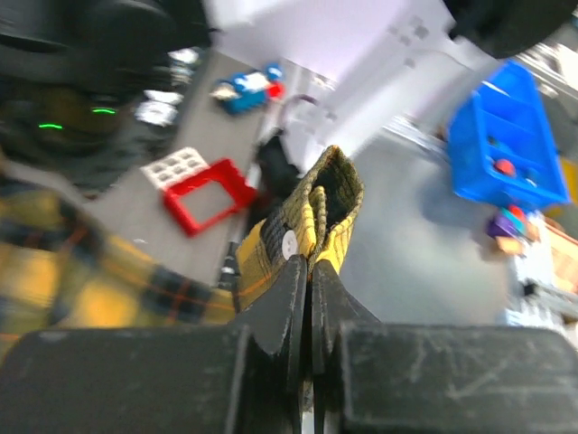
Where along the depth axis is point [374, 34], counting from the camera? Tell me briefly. Maybe 623 mm.
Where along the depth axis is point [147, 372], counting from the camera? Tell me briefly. Maybe 33 mm.
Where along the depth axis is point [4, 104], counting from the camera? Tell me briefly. Maybe 209 mm.
